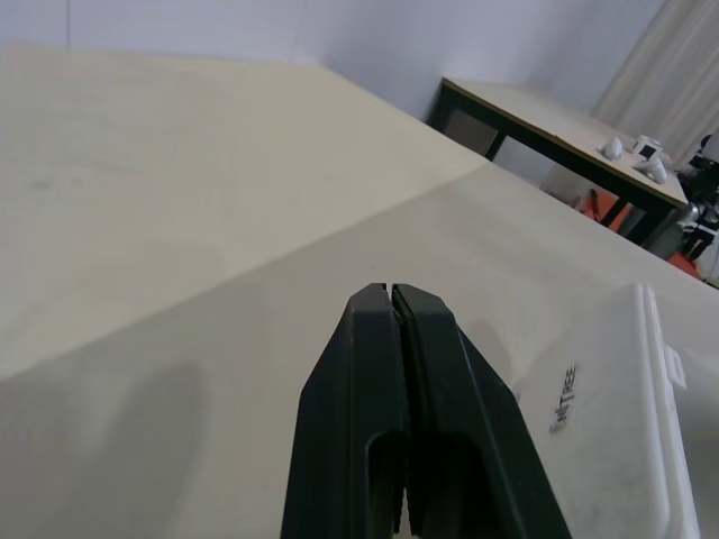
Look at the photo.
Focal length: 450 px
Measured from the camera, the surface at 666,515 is 3.8 inches away.
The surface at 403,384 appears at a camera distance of 2.6 inches.
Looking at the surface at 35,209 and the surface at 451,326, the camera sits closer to the surface at 451,326.
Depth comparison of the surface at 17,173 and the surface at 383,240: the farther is the surface at 383,240.
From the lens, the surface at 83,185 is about 11.1 inches away.
